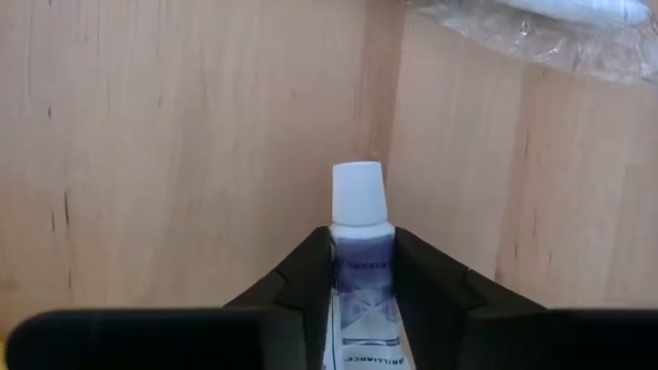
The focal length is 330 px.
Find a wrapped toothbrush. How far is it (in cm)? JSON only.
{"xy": [556, 25], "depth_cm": 12.0}
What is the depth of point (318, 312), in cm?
7.7
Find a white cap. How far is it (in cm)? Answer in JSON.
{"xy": [358, 195], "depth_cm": 9.8}
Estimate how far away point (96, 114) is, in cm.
11.1
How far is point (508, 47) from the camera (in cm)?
12.0
